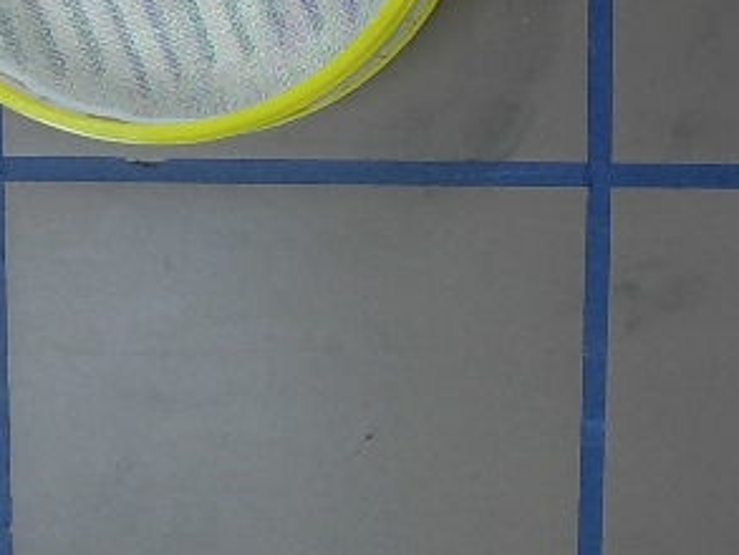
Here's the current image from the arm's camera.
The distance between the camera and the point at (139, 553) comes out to 52.0 centimetres.
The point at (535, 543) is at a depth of 49.5 centimetres.
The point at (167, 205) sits 48.9 centimetres from the camera.
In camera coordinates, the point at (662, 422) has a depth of 47.7 centimetres.
